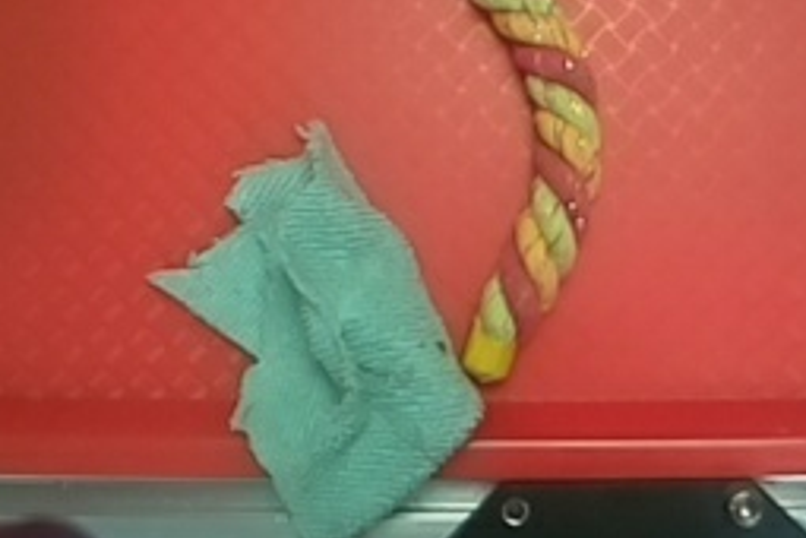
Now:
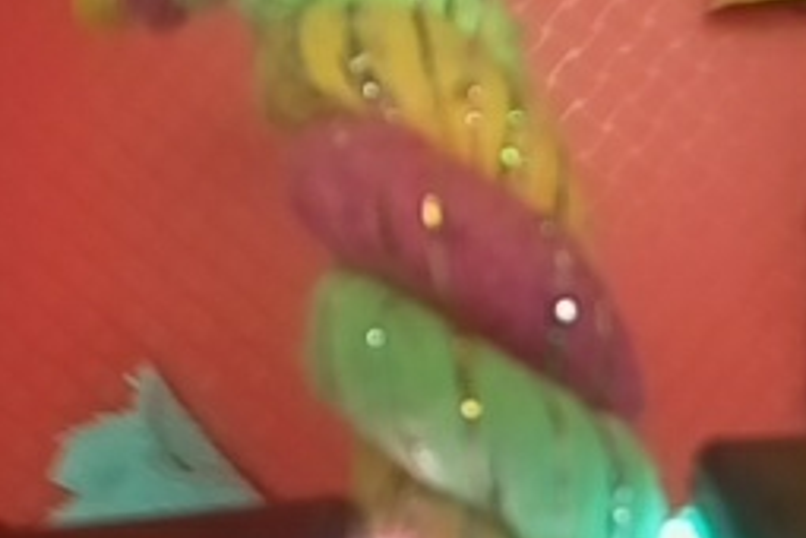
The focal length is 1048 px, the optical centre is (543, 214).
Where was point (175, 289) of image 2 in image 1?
[344, 63]
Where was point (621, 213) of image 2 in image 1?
[719, 35]
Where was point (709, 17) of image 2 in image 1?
out of view
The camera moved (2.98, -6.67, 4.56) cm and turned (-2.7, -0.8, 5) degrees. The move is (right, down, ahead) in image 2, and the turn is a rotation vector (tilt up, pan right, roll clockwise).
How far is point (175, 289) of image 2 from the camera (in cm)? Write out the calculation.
In image 1: (344, 63)
Lens distortion: small
With the camera's turn undone = (344, 63) rotated by (2.7, 0.8, -5) degrees = (343, 30)
Shift in y = 30 - 289 = -259 px
Pixels from centre = 30 - 214 = -184 px
Depth = (focal length * move down - pixels from centre * move ahead) / shift = (1048 * (-6.67) - (-184) * 4.56) / (-259) = (-6990.16 - (-839.04)) / (-259) = -6151.12 / (-259) = 23.7 cm
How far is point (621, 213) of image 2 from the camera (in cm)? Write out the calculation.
In image 1: (719, 35)
Lens distortion: small
With the camera's turn undone = (719, 35) rotated by (2.7, 0.8, -5) degrees = (717, -32)
Shift in y = -32 - 213 = -245 px
Pixels from centre = -32 - 214 = -246 px
Depth = (focal length * move down - pixels from centre * move ahead) / shift = (1048 * (-6.67) - (-246) * 4.56) / (-245) = (-6990.16 - (-1121.76)) / (-245) = -5868.4 / (-245) = 24.0 cm
